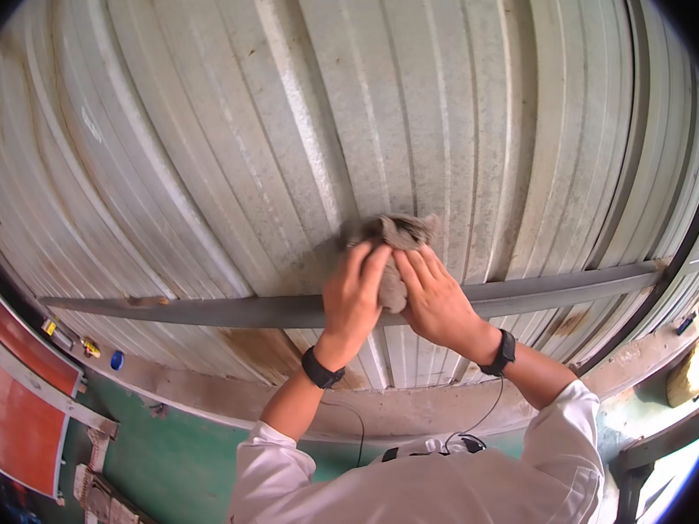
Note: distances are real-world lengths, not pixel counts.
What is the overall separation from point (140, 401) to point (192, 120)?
257.5 centimetres

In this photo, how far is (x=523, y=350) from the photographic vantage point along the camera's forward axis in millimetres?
287

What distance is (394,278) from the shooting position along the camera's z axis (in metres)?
0.306

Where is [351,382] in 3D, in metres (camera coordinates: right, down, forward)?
(0.008, 0.376, 0.780)

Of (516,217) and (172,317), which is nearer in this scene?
(516,217)

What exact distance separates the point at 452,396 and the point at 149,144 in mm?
1016

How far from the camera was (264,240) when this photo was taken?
37.6cm

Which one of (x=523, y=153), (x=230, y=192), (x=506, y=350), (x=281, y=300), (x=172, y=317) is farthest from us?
(x=172, y=317)

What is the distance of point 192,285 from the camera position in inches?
19.10

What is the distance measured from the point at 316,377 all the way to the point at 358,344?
7.1 centimetres

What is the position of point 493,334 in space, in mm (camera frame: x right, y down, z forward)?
(182, 90, 295)

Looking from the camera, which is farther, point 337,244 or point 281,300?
point 281,300

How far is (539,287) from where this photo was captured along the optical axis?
366 millimetres

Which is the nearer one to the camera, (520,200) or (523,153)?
(523,153)

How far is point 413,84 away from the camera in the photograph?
211mm

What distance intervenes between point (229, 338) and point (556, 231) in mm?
755

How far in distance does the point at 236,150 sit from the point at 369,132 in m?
0.152

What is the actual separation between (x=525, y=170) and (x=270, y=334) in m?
0.611

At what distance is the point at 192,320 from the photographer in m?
0.530

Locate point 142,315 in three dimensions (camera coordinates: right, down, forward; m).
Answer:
(-0.580, 0.150, 0.582)

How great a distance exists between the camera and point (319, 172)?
0.980 feet

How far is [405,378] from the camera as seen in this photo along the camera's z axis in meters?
0.762

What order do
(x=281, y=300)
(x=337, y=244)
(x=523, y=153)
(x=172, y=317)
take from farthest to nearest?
(x=172, y=317) > (x=281, y=300) > (x=337, y=244) > (x=523, y=153)
